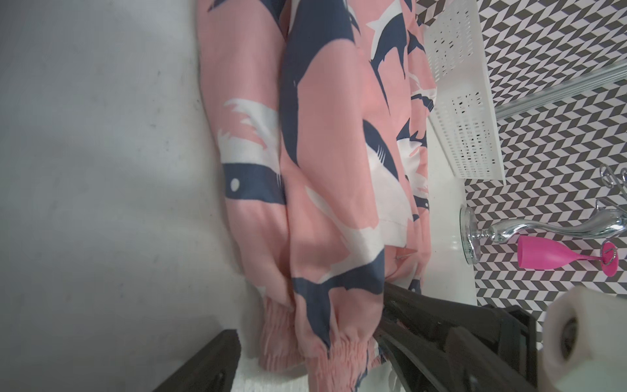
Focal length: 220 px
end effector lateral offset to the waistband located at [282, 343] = left: 2.0 cm
